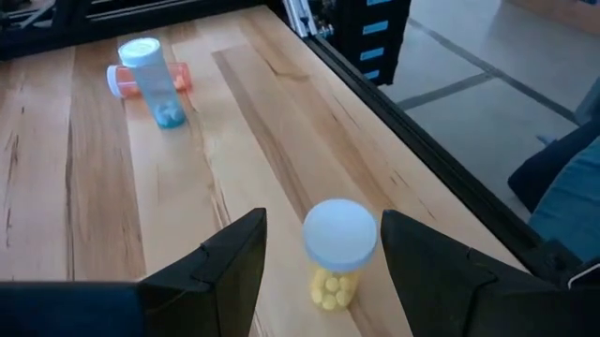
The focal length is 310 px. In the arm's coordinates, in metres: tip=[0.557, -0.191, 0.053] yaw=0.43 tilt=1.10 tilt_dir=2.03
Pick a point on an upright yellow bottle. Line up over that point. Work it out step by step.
Upright yellow bottle: at (337, 253)
Where the gripper would land: (330, 223)
Offset right in the picture ≈ 0.003 m
Offset up in the picture ≈ -0.011 m
Picture right, in the arm's axes = (cos(yaw), sin(yaw)) = (cos(0.43), sin(0.43)) = (0.909, 0.417)
Picture up, in the arm's axes = (-sin(yaw), cos(yaw)) = (-0.417, 0.909)
Move = offset right · picture right + offset up · picture up = 0.003 · (0.909, 0.417) + (-0.011) · (-0.417, 0.909) = (0.007, -0.009) m
New position = tip + move = (0.557, -0.191) + (0.007, -0.009) = (0.564, -0.200) m
Length of the move = √(0.007² + (-0.009)²) = 0.011 m
Lined up to begin with (within 0.02 m)? 0.011 < 0.02, so yes
